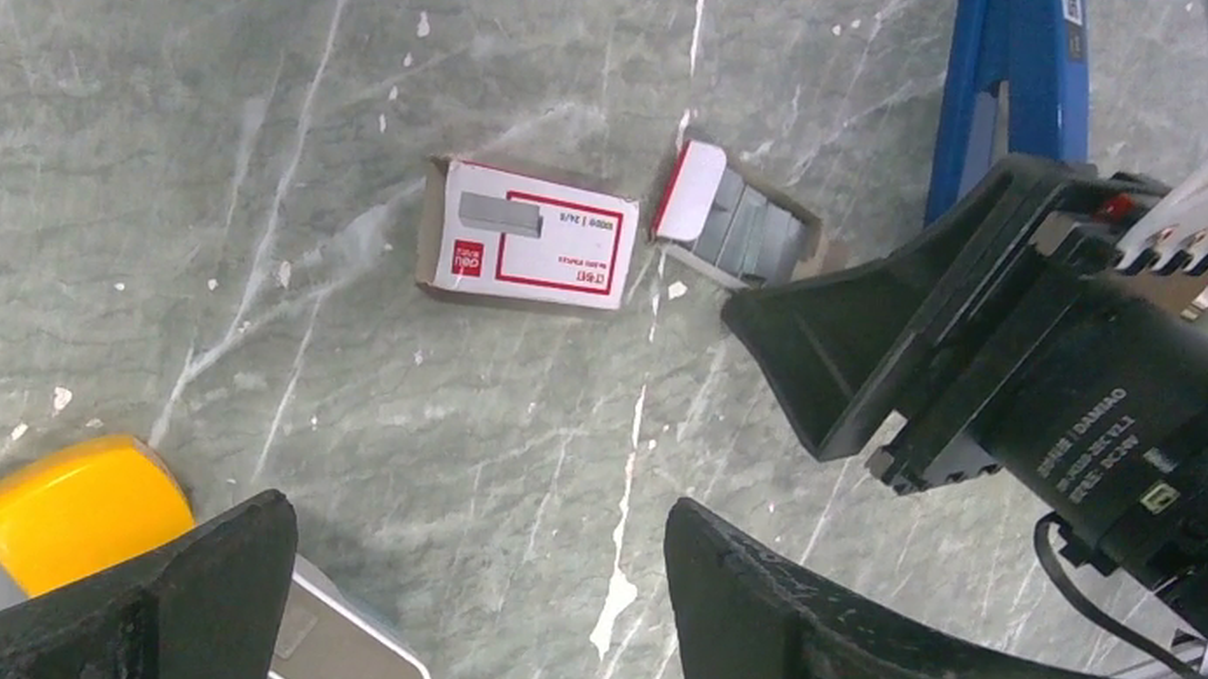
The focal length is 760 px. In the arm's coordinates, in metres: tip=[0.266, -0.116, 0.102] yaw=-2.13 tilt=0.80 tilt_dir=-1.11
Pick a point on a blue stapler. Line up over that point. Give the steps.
Blue stapler: at (1020, 27)
Going straight down, the gripper lands at: (337, 405)
Gap right in the image: about 0.278 m
Gap up in the image: about 0.138 m
Image right, in the arm's axes = (cos(yaw), sin(yaw)) = (cos(-2.13), sin(-2.13)) = (-0.531, -0.848)
Image up, in the arm's axes = (-sin(yaw), cos(yaw)) = (0.848, -0.531)
Move = gap right * image right + gap up * image up = 0.278 * (-0.531, -0.848) + 0.138 * (0.848, -0.531) = (-0.031, -0.309) m
New position = tip + move = (0.266, -0.116) + (-0.031, -0.309) = (0.235, -0.425) m
Distance to move = sqrt((-0.031)^2 + (-0.309)^2) = 0.311 m
Already lined up (within 0.02 m)? 0.311 >= 0.02, so no
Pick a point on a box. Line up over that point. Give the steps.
Box: at (528, 236)
Going straight down, the gripper lands at: (337, 405)
Gap right in the image: about 0.057 m
Gap up in the image: about 0.052 m
Image right, in the arm's axes = (cos(yaw), sin(yaw)) = (cos(-2.13), sin(-2.13)) = (-0.531, -0.848)
Image up, in the arm's axes = (-sin(yaw), cos(yaw)) = (0.848, -0.531)
Move = gap right * image right + gap up * image up = 0.057 * (-0.531, -0.848) + 0.052 * (0.848, -0.531) = (0.014, -0.076) m
New position = tip + move = (0.266, -0.116) + (0.014, -0.076) = (0.280, -0.192) m
Distance to move = sqrt(0.014^2 + (-0.076)^2) = 0.077 m
Already lined up (within 0.02 m)? 0.077 >= 0.02, so no
